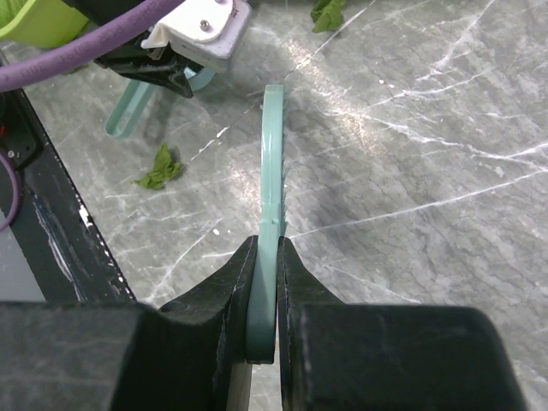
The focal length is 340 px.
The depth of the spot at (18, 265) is 45.3 cm.
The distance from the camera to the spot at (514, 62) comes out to 28.8 cm.
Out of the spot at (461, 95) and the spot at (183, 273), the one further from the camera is the spot at (183, 273).
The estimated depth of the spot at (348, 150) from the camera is 32.9 cm.
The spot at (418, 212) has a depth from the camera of 30.8 cm.
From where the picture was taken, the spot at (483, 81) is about 29.5 cm away.
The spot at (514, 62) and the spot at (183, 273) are 38.1 cm apart.
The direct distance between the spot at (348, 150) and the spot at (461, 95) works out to 11.0 cm.
